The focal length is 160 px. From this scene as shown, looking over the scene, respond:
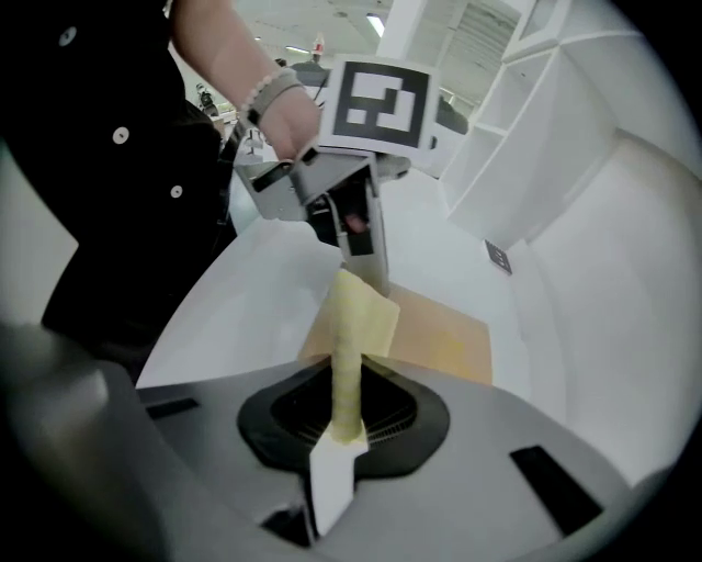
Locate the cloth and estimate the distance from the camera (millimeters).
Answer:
(354, 328), 99 millimeters

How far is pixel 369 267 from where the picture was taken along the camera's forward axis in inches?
5.12

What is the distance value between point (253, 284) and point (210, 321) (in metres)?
0.066

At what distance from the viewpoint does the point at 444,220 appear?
389 mm

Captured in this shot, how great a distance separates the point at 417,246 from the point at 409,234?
3.2 centimetres

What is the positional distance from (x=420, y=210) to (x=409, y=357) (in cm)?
36.1

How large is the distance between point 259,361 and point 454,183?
2.367 ft

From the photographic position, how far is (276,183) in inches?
4.35

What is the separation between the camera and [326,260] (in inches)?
9.03

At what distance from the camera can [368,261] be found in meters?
0.127

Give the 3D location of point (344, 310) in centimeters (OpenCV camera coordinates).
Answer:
(-0.4, 2.1, 10.0)

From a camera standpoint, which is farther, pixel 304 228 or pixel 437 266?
pixel 437 266

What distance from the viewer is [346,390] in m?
0.082

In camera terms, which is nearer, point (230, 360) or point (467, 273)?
point (230, 360)

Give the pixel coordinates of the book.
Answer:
[445, 336]

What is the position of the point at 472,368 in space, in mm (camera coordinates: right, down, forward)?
(138, 104, 148)

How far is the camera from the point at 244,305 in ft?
0.552

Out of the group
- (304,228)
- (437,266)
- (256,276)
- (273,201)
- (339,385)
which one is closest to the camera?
(339,385)

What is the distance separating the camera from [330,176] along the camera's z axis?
8.9 centimetres
